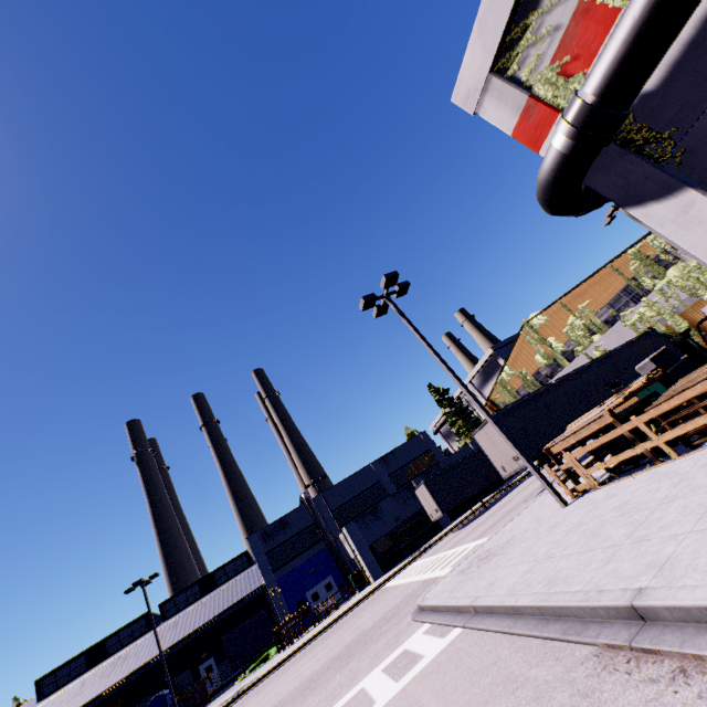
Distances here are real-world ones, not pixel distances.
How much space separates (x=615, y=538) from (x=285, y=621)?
3008cm

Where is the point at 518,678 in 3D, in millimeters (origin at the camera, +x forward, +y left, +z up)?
(5070, -2369, -4666)

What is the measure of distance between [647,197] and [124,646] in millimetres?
56991

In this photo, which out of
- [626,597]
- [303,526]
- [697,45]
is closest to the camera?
[626,597]

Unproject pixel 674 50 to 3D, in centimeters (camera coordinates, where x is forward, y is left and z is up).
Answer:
(671, -609, 575)

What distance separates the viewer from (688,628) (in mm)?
3775

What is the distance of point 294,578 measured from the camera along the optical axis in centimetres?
3603

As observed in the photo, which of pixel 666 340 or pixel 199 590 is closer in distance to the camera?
pixel 666 340

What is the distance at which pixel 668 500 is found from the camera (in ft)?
21.0

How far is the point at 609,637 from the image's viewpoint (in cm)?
446

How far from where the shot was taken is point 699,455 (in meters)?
7.41

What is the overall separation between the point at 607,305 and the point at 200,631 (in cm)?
5020

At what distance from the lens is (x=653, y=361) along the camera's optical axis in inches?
734

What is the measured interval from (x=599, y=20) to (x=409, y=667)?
14.8 m

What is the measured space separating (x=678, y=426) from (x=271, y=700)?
18.4 meters

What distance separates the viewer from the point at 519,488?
25.2m

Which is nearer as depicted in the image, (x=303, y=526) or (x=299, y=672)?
(x=299, y=672)

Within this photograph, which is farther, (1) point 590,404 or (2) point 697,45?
(1) point 590,404

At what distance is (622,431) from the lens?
29.3 ft

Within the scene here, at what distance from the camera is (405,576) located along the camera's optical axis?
898 inches

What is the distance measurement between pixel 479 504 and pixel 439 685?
27.4 metres

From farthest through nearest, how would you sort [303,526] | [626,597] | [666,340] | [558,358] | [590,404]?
[303,526] → [558,358] → [666,340] → [590,404] → [626,597]

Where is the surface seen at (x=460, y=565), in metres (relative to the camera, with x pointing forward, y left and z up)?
(13.28, -4.01, -7.95)
